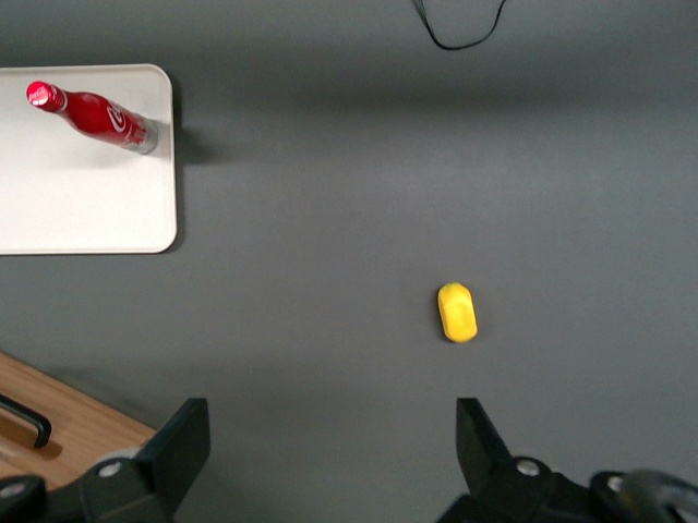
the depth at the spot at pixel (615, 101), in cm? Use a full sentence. From the viewpoint of this photo, the spot at pixel (615, 101) is 57.7 cm away.
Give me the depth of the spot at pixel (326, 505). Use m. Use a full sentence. The spot at pixel (326, 505) lies at roughly 0.634 m from the camera.
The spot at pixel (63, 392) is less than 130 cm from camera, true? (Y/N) Y.
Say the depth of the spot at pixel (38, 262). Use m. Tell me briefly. The depth of the spot at pixel (38, 262) is 0.626 m.
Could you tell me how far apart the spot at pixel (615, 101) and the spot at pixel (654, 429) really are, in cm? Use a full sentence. A string stretched from the spot at pixel (615, 101) to the spot at pixel (654, 429) would measure 47.5 cm.
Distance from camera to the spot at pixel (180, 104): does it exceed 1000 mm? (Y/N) N.
